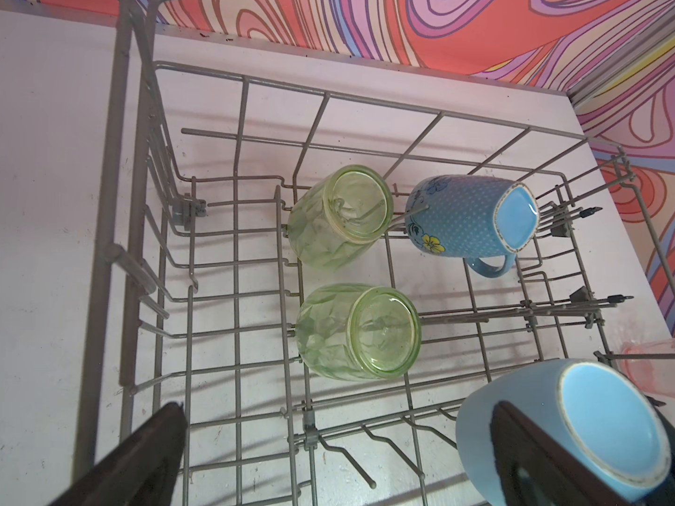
### As the wrist camera sees it, which direction, left or right, takes the gripper away from contact with the patterned blue mug @ (476, 221)?
left

### Which would a tape measure from the camera show a smaller reading for, the plain light-blue mug @ (576, 397) or the patterned blue mug @ (476, 221)?
the plain light-blue mug

### Is the patterned blue mug @ (476, 221) more or less of a hazard to an arm working on the right side of the view than to one on the left?
more

### Suppose the planner flips the frame vertically. Which side, right or left, holds the plain light-blue mug @ (576, 397)?
right

### If the items were listed from top to bottom as they appear in the image, would the patterned blue mug @ (476, 221) come before the plain light-blue mug @ (576, 397)?
yes

